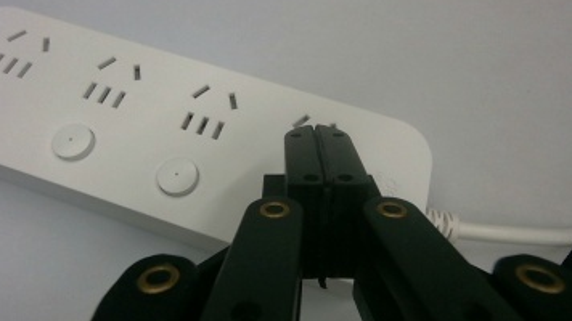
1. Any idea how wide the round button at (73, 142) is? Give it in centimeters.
1.5 centimetres
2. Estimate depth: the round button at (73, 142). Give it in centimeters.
12.9 centimetres
